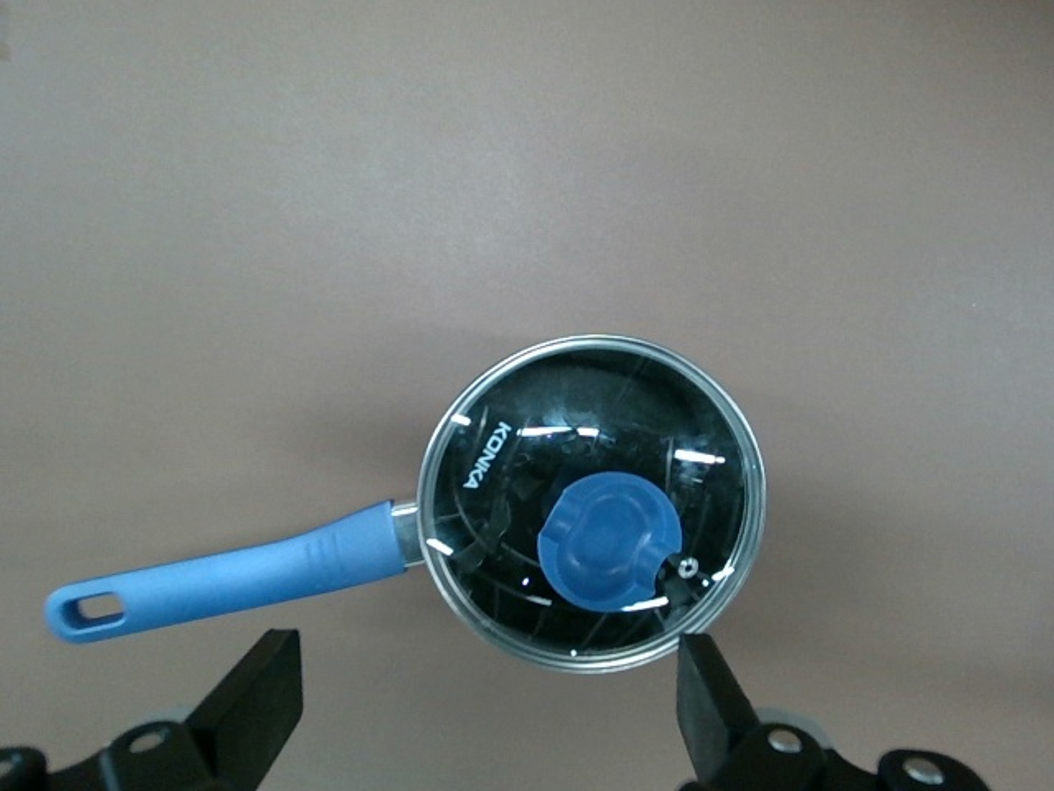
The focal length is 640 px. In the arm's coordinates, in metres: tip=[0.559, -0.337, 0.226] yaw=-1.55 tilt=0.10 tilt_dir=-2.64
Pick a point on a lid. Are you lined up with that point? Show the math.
Lid: pixel (494, 478)
Going straight down, the gripper lands at: (496, 486)
Offset right in the picture: about -0.001 m
Offset up in the picture: about 0.004 m
Picture right, in the arm's axes = (cos(yaw), sin(yaw)) = (cos(-1.55), sin(-1.55)) = (0.021, -1.000)
Picture up, in the arm's axes = (-sin(yaw), cos(yaw)) = (1.000, 0.021)
Move = offset right * picture right + offset up * picture up = -0.001 * (0.021, -1.000) + 0.004 * (1.000, 0.021) = (0.004, 0.001) m
Goal = tip + move = (0.559, -0.337) + (0.004, 0.001) = (0.563, -0.336) m
Length of the move = sqrt(0.004^2 + 0.001^2) = 0.004 m
Lined up (within 0.02 m)? 0.004 < 0.02, so yes
